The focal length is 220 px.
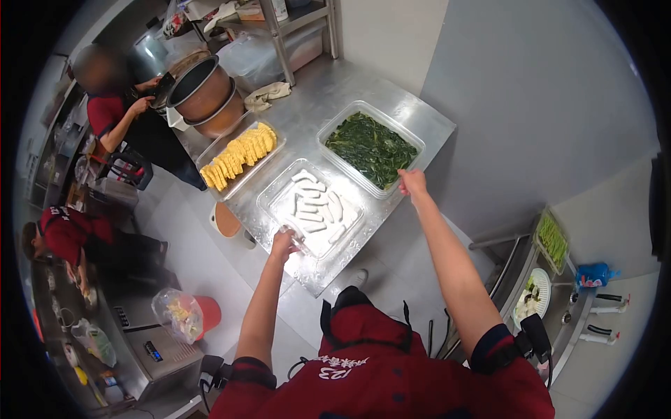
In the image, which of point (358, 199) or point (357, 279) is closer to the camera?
point (358, 199)

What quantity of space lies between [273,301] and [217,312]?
121.5cm

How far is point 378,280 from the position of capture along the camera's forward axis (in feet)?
4.247

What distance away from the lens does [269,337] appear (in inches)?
13.19

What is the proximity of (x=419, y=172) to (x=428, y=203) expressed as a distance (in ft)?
0.365

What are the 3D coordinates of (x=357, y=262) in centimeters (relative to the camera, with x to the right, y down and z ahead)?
(11.6, 35.4, 136.8)

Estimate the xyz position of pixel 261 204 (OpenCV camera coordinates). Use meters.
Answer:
(-0.229, -0.013, 0.598)

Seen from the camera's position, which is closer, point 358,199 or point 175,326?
point 358,199

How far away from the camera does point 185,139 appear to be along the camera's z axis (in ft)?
2.498

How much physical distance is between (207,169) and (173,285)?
4.065 ft

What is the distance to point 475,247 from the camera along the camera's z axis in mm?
1270

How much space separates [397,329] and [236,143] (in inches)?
28.98

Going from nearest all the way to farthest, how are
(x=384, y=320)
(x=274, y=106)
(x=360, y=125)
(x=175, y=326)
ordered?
(x=384, y=320)
(x=360, y=125)
(x=274, y=106)
(x=175, y=326)

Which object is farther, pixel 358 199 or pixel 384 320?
pixel 358 199

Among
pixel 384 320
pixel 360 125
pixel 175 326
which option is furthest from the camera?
pixel 175 326

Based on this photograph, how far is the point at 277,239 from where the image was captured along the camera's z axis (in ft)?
1.701

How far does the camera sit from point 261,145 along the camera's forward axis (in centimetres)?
65.1

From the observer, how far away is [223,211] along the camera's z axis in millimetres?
1183

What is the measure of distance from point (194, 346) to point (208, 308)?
365 mm

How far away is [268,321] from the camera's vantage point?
350 millimetres

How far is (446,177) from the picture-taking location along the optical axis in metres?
1.103

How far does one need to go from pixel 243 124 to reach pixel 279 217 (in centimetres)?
42.2

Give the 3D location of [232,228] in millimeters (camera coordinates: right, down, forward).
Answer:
(-642, 122, 1163)
